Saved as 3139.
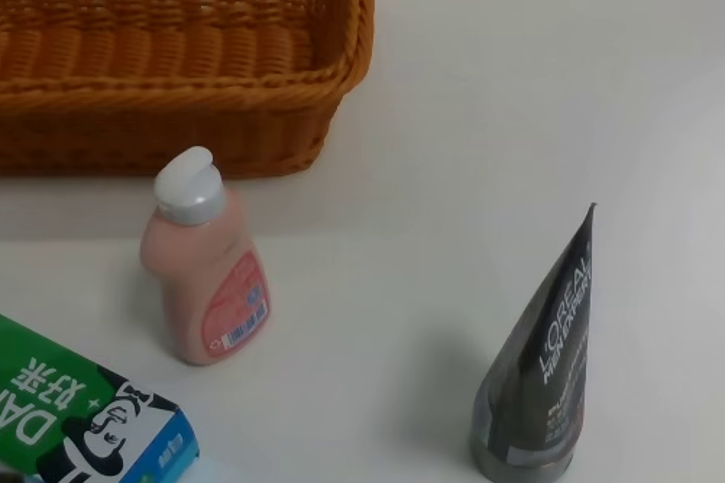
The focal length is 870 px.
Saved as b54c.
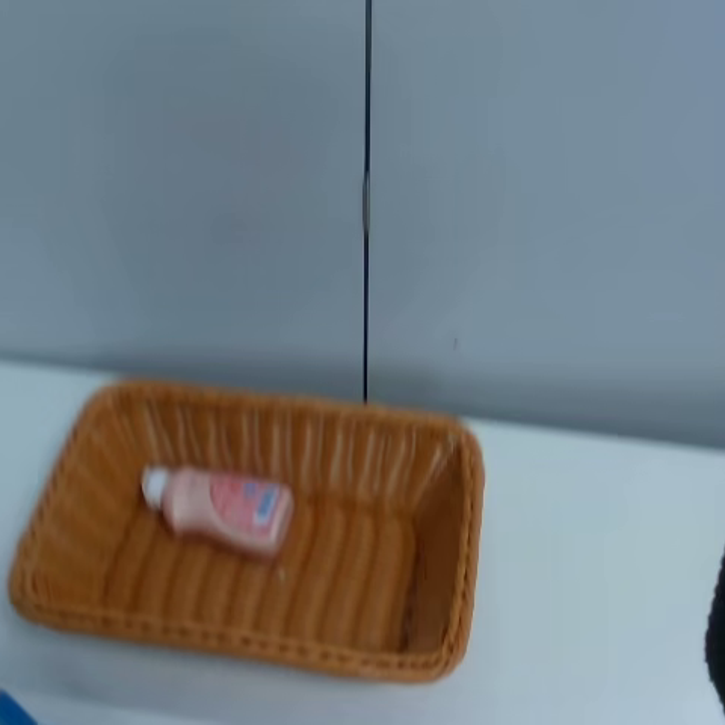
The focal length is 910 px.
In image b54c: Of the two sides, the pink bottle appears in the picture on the left.
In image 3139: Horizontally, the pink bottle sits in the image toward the left.
